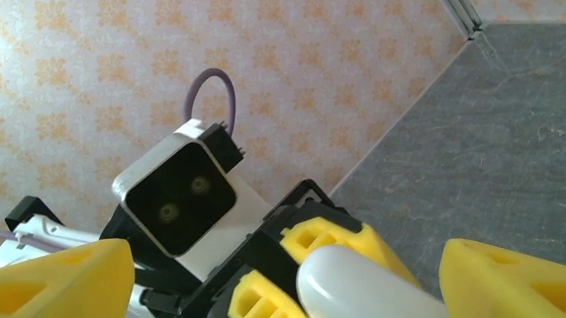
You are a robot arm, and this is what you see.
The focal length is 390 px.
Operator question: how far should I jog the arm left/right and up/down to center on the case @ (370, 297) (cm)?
Right 2.3 cm; down 1.8 cm
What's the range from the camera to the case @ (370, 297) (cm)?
10.3 cm
